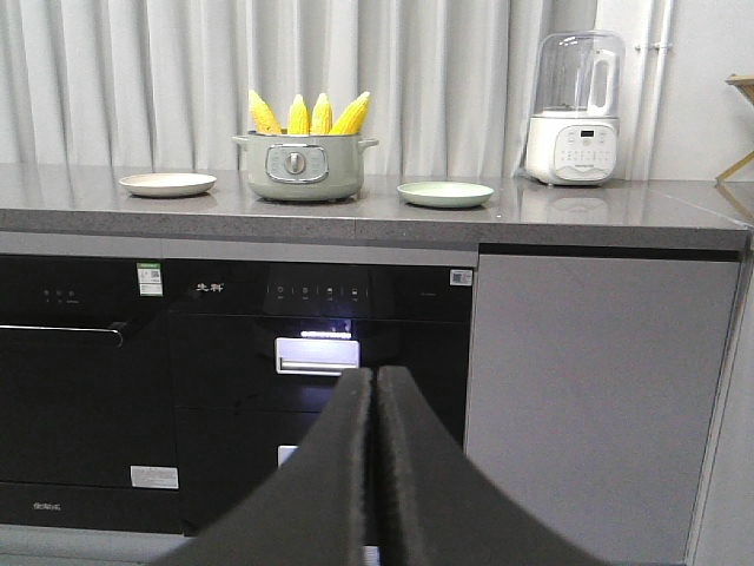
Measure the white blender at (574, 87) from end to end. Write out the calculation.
Physical size ≈ 35.9 cm
Edges: (569, 184), (578, 32)
Apparent size = √((578 − 569)² + (184 − 32)²) = 152 px
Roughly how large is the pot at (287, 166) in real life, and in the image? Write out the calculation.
Physical size ≈ 23.2 cm
Edges: (247, 165), (362, 168)
Apparent size = √((362 − 247)² + (168 − 165)²) = 115 px
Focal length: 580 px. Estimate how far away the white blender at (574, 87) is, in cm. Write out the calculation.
Depth = focal length × physical size / apparent size = 580 × 35.9 / 152 = 137.0 cm
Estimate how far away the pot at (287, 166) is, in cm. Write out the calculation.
Depth = focal length × physical size / apparent size = 580 × 23.2 / 115 = 117.0 cm
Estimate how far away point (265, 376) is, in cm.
116.2
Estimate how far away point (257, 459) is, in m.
1.216
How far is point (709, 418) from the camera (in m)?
1.129
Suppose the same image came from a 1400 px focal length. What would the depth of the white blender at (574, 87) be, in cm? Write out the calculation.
Depth = focal length × physical size / apparent size = 1400 × 35.9 / 152 = 330.7 cm
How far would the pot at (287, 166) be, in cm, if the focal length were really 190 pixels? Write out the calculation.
Depth = focal length × physical size / apparent size = 190 × 23.2 / 115 = 38.3 cm
